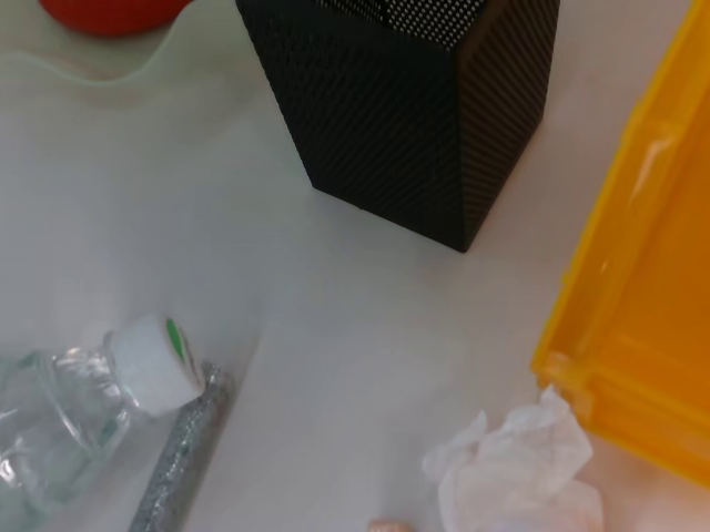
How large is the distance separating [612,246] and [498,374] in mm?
89

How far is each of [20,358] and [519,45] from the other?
211mm

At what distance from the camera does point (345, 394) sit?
0.238 m

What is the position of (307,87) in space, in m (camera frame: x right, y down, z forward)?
(-0.017, -0.056, 0.208)

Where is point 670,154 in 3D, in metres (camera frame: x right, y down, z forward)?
(0.066, -0.024, 0.145)

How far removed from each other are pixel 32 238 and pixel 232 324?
0.101m

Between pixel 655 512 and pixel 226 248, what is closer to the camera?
pixel 655 512

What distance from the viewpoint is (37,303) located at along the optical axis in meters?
0.273

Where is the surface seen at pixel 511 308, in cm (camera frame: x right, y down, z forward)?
(5.4, 1.5, 24.3)

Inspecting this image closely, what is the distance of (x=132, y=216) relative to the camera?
28.5cm

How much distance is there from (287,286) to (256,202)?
42 millimetres

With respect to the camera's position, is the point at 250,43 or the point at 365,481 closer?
the point at 365,481

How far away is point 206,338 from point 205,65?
0.440ft

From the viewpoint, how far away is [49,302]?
10.73 inches

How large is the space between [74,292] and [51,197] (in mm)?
50

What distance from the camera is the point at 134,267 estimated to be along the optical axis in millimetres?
274

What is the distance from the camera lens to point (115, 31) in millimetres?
316

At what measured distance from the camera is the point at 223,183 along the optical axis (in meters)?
0.285

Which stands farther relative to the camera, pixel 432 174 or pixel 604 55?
pixel 604 55

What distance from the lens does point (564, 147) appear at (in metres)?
0.269

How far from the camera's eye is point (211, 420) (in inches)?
9.22
